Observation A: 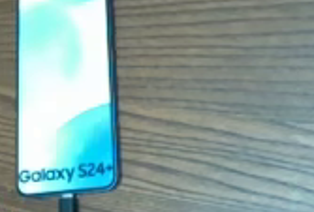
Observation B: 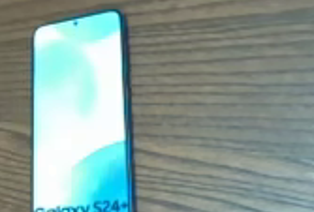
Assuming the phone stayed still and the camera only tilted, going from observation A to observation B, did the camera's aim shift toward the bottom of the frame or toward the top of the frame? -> Toward the top of the frame.
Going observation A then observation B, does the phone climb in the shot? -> No.
